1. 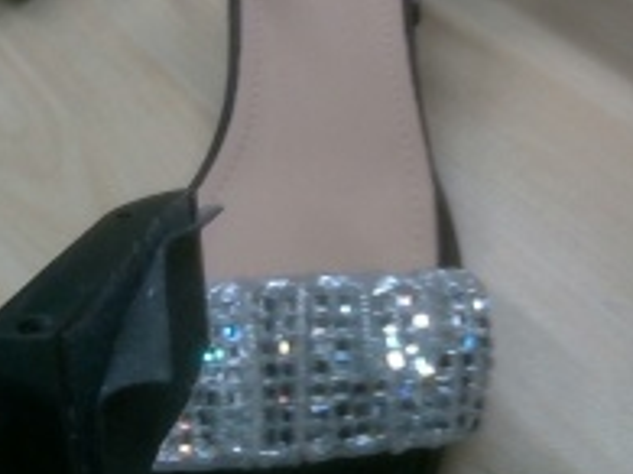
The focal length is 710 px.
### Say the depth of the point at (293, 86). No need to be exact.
21 centimeters

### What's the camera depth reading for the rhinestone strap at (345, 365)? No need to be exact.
13 centimeters

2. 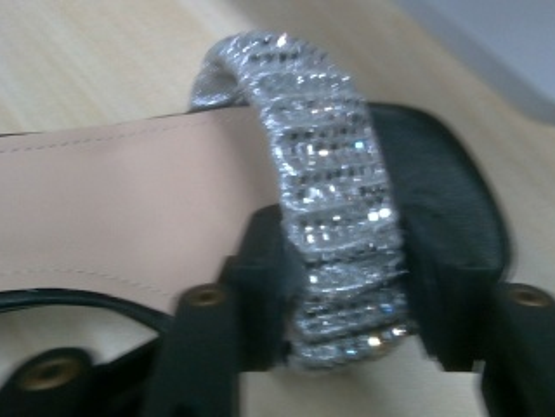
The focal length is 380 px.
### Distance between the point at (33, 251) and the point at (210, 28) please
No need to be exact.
11 centimeters

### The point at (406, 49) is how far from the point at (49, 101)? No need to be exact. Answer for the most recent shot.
15 centimeters

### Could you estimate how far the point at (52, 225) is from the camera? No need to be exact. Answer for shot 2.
12 centimeters

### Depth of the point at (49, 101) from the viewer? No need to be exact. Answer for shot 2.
15 centimeters

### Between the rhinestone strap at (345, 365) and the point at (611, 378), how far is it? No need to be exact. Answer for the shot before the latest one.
6 centimeters

